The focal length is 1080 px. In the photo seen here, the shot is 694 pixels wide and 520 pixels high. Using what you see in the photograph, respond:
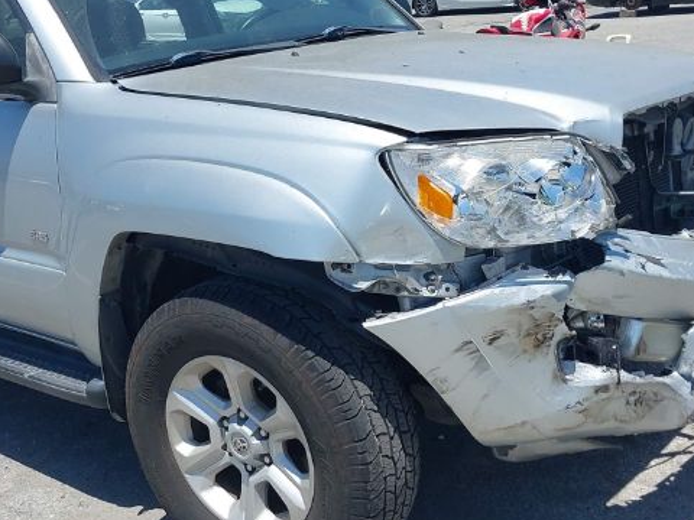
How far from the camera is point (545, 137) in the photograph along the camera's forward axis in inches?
110

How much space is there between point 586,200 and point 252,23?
1.70 metres

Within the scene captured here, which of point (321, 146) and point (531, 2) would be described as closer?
point (321, 146)

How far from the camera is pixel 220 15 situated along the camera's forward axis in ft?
13.0

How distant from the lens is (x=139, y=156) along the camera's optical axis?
10.1ft

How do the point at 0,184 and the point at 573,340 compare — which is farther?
the point at 0,184

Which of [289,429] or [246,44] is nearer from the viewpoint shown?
[289,429]

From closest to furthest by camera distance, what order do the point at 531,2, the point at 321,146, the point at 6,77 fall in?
the point at 321,146 → the point at 6,77 → the point at 531,2

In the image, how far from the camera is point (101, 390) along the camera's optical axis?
3.40 metres

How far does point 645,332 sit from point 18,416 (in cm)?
284

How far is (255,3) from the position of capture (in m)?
4.09

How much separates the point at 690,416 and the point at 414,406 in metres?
0.72

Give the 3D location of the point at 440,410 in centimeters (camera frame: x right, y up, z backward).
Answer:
(25, -41, -295)

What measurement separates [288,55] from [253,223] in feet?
3.56

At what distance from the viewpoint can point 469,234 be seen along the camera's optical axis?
2.66 m

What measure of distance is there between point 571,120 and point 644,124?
16.9 inches

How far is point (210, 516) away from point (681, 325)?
4.69 ft

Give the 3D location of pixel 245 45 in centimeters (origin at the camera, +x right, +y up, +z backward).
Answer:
(-36, 76, -381)

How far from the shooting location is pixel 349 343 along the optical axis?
111 inches

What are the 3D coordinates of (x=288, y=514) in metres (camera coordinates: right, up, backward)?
(-0.17, -0.73, -3.08)

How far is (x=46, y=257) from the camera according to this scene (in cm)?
342

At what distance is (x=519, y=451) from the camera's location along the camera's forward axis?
288 cm

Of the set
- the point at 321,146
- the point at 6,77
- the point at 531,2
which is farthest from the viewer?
the point at 531,2
